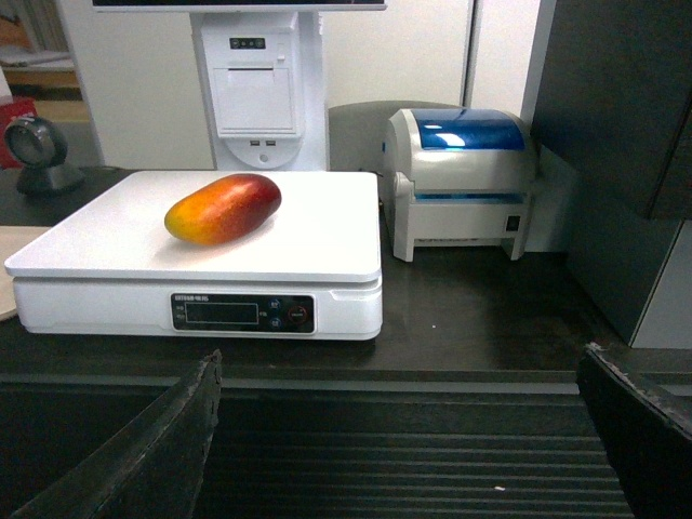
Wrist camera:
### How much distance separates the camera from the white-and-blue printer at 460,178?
The white-and-blue printer at 460,178 sits about 51.4 cm away.

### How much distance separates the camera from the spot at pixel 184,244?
The spot at pixel 184,244 sits about 42.6 cm away.

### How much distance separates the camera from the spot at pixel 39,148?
The spot at pixel 39,148 sits about 75.8 cm away.

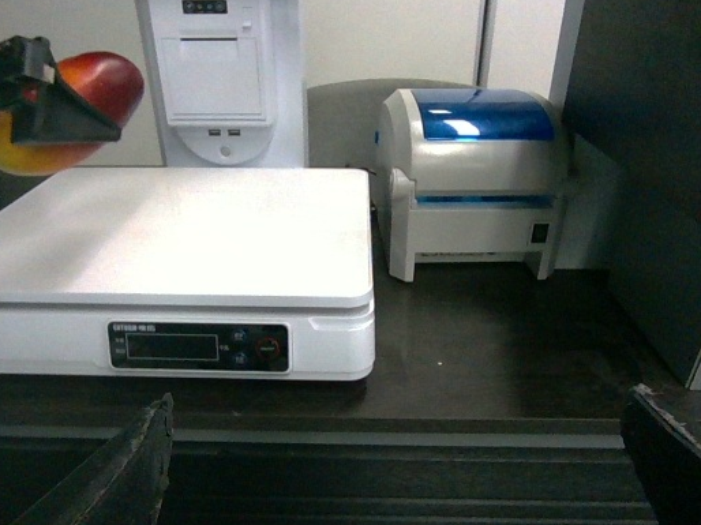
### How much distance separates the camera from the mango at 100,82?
The mango at 100,82 sits about 33.8 cm away.

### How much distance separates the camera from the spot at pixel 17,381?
The spot at pixel 17,381 sits about 42.2 cm away.

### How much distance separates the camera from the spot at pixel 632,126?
The spot at pixel 632,126 sits about 40.6 cm away.

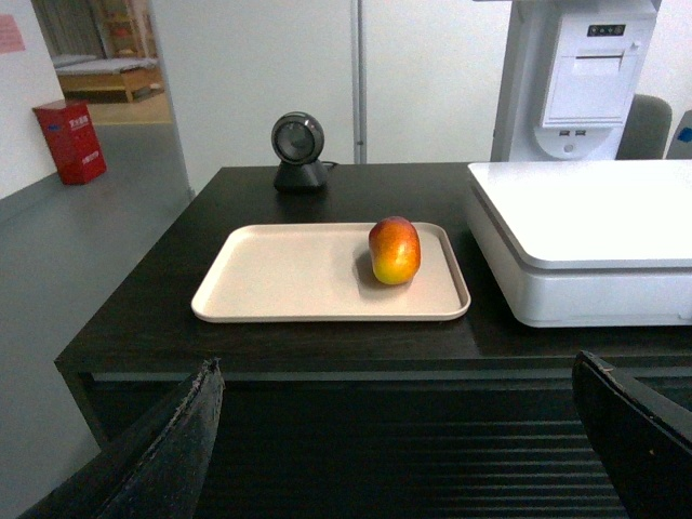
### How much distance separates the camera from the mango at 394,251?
The mango at 394,251 sits about 48.3 cm away.

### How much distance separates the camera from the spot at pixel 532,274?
The spot at pixel 532,274 sits about 39.1 cm away.

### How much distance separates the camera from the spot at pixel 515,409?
The spot at pixel 515,409 sits about 41.9 cm away.

